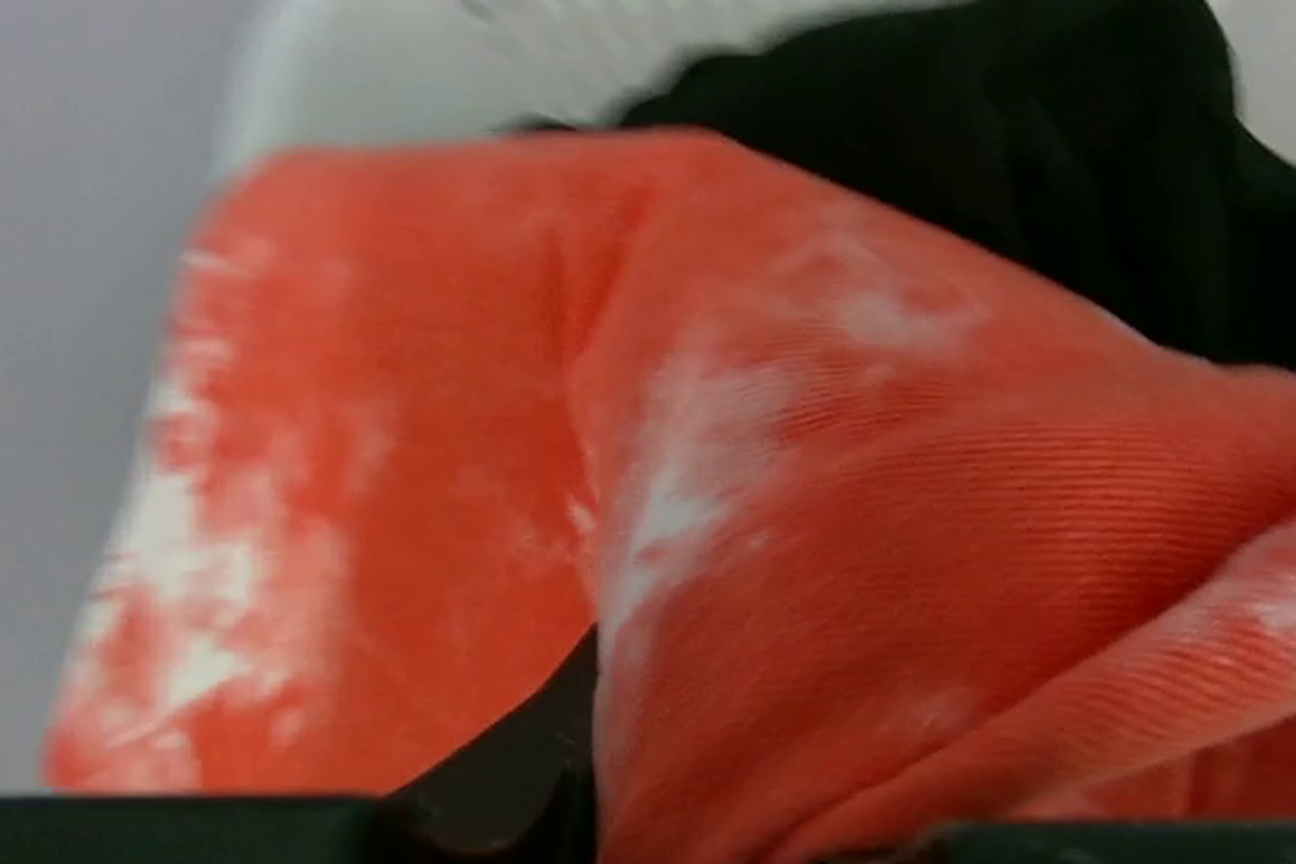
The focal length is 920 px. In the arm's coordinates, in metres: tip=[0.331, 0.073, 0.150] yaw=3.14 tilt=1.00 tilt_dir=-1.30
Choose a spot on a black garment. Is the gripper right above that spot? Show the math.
Black garment: at (1051, 115)
Going straight down, the gripper lands at: (683, 641)
Gap right in the picture: about 0.061 m
Gap up in the picture: about 0.088 m
Picture right, in the arm's axes = (cos(yaw), sin(yaw)) = (cos(3.14), sin(3.14)) = (-1.000, 0.002)
Picture up, in the arm's axes = (-sin(yaw), cos(yaw)) = (-0.002, -1.000)
Move = gap right * picture right + gap up * picture up = 0.061 * (-1.000, 0.002) + 0.088 * (-0.002, -1.000) = (-0.061, -0.088) m
New position = tip + move = (0.331, 0.073) + (-0.061, -0.088) = (0.270, -0.015) m
Distance to move = sqrt((-0.061)^2 + (-0.088)^2) = 0.107 m
Lined up (within 0.02 m)? 0.107 >= 0.02, so no
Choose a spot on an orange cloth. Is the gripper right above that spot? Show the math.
Orange cloth: at (936, 549)
Going straight down, the gripper lands at: (683, 641)
Gap right in the picture: about 0.049 m
Gap up in the picture: about 0.012 m
Picture right, in the arm's axes = (cos(yaw), sin(yaw)) = (cos(3.14), sin(3.14)) = (-1.000, 0.002)
Picture up, in the arm's axes = (-sin(yaw), cos(yaw)) = (-0.002, -1.000)
Move = gap right * picture right + gap up * picture up = 0.049 * (-1.000, 0.002) + 0.012 * (-0.002, -1.000) = (-0.049, -0.012) m
New position = tip + move = (0.331, 0.073) + (-0.049, -0.012) = (0.282, 0.061) m
Distance to move = sqrt((-0.049)^2 + (-0.012)^2) = 0.050 m
Lined up (within 0.02 m)? 0.050 >= 0.02, so no
